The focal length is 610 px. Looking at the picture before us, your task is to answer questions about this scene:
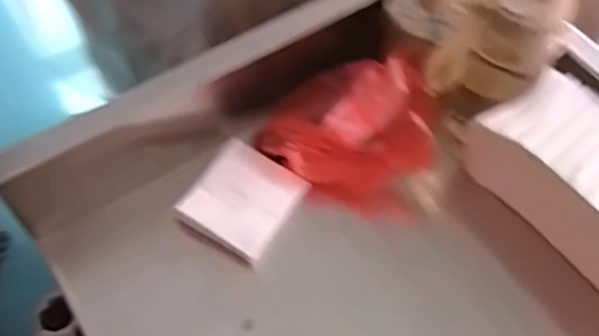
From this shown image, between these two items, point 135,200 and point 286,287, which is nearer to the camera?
point 286,287

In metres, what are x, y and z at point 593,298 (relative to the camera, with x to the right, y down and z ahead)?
(0.260, 0.115, 0.540)

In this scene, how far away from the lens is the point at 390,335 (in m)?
0.56

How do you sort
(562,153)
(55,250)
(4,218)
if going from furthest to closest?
(4,218) → (55,250) → (562,153)

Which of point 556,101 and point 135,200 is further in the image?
point 135,200

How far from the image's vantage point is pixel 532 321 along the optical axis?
1.804 ft

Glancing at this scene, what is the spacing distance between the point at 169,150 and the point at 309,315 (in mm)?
237

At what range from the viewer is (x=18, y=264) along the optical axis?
1472 millimetres

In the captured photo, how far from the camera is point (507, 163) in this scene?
0.57 meters

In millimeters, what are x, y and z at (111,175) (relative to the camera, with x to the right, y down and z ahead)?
(-195, 8, 635)

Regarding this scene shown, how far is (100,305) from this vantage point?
0.54 m

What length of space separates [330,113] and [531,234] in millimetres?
218

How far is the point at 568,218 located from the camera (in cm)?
54.8

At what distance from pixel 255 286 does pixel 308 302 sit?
4.9 centimetres

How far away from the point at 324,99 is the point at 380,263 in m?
0.17

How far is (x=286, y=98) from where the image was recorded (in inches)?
25.40

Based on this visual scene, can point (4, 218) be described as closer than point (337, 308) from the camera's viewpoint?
No

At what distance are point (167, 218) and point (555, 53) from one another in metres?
0.38

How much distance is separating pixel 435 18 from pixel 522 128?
129mm

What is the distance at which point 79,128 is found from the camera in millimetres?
532

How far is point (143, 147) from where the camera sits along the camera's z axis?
63.7cm

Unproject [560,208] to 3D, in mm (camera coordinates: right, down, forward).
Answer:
(236, 36, 551)

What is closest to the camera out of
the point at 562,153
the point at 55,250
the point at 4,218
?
the point at 562,153
